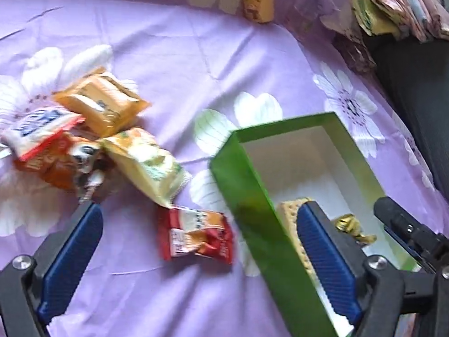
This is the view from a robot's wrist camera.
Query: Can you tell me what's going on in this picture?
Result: A gripper with two blue-padded fingers is over a purple flowered cloth, with several small wrapped packets on the left and an open green-edged box holding a couple of items on the right.
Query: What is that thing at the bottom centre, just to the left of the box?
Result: It is a small, shiny red packet with some white on it.
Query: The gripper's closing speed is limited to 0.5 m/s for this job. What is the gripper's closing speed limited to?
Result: 0.5 m/s
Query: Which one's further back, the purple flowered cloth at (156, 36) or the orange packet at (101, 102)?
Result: purple flowered cloth
